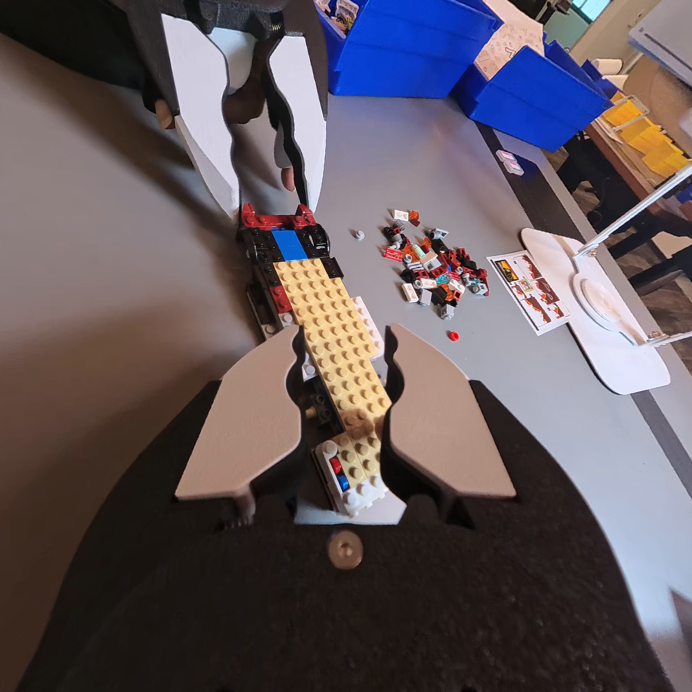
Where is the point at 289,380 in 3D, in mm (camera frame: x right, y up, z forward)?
(-19, -11, 95)

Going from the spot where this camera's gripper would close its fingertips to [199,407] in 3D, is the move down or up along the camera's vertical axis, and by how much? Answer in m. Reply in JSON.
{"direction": "down", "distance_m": 0.026}

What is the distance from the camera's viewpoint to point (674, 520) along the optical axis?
0.251m

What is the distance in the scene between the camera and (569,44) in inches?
159.17

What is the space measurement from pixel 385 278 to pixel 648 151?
2.289 m

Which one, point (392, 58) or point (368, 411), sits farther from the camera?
point (392, 58)

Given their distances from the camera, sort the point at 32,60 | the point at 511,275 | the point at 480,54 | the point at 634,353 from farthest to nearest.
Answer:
the point at 480,54 → the point at 634,353 → the point at 511,275 → the point at 32,60

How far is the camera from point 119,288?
5.89 inches

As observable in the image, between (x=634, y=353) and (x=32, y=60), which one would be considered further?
(x=634, y=353)

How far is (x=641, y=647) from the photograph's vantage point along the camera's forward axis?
42 mm

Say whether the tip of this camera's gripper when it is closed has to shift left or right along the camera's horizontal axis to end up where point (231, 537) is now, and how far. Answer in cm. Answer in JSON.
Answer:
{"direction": "left", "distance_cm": 2.0}

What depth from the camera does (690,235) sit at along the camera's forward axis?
1.372 meters

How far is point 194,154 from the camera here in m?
0.155

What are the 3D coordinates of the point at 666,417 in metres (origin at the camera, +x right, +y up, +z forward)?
(0.357, -0.080, 0.324)

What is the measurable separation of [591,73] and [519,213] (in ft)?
7.306

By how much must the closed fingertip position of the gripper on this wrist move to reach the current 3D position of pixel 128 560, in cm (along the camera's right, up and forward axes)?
(-3.8, -4.6, -9.3)

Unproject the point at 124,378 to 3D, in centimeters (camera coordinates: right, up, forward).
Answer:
(-10.2, -1.5, 13.4)

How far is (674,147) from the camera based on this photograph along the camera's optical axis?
1.442 meters

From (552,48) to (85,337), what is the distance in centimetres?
93.1

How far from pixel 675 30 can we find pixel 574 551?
1.426ft

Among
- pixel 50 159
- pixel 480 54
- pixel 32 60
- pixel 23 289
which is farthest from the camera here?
pixel 480 54

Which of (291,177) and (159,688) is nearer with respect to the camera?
(159,688)

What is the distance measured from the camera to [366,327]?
18.3 cm

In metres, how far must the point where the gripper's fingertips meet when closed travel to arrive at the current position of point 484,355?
0.155

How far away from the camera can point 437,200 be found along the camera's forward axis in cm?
32.4

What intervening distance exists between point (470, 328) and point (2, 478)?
0.281 m

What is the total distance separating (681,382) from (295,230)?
1.717ft
